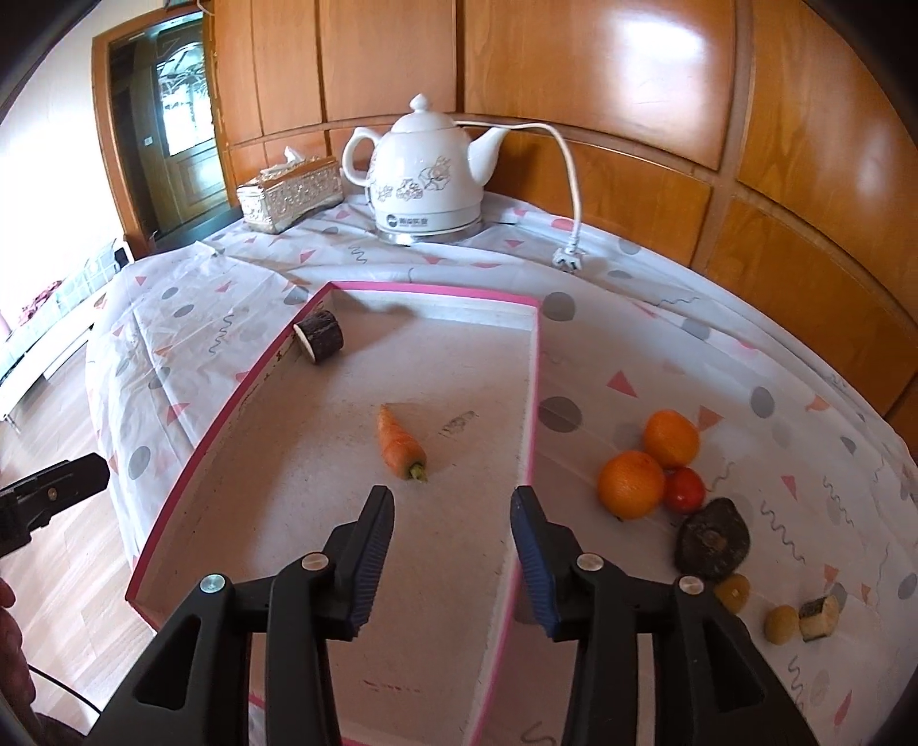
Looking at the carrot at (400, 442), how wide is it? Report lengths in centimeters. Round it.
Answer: Roughly 2 cm
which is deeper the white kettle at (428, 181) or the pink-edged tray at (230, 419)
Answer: The white kettle
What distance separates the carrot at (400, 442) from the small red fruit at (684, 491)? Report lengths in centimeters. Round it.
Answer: Roughly 17 cm
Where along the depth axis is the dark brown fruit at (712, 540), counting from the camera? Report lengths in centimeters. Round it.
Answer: Roughly 14 cm
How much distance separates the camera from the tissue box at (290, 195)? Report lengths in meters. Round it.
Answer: Roughly 0.48 m
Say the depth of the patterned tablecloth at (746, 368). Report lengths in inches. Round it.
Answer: Roughly 10 in
